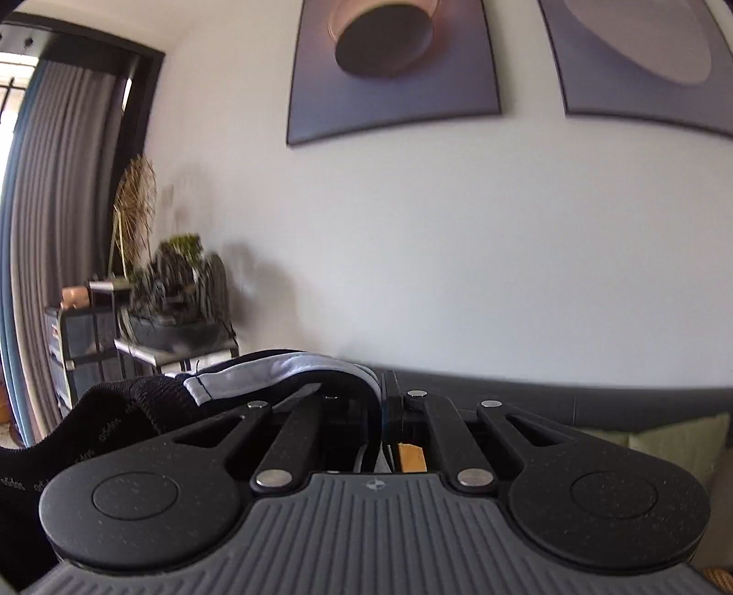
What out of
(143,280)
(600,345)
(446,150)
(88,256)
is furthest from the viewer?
(88,256)

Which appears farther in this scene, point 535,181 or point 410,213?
point 410,213

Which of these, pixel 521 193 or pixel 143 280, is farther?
pixel 143 280

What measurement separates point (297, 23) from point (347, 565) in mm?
1337

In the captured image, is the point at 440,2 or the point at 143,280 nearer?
the point at 440,2

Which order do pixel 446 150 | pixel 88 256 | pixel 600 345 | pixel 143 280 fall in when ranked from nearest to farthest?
pixel 600 345
pixel 446 150
pixel 143 280
pixel 88 256

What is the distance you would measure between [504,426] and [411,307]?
71.6 centimetres

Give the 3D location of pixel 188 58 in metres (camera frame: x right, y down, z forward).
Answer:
(-0.913, -1.137, 1.180)

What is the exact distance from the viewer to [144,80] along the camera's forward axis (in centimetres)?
125.6

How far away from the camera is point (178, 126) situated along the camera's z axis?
118.6 centimetres

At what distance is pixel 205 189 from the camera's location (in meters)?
1.102

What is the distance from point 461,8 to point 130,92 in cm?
173.3

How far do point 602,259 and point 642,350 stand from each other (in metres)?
0.218

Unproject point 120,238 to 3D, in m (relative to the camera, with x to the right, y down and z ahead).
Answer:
(-0.961, -0.193, 1.001)

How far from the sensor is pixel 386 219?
2.646 feet

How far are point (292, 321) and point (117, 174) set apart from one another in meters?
1.340

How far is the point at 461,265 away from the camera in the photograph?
0.731m

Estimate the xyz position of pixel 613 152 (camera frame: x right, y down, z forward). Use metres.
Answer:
(0.525, -0.302, 0.558)

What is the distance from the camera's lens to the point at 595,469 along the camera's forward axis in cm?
5.0

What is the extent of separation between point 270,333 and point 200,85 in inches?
43.97

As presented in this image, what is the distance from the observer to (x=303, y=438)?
68mm

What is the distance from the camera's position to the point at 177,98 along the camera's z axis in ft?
3.928

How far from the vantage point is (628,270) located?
560mm
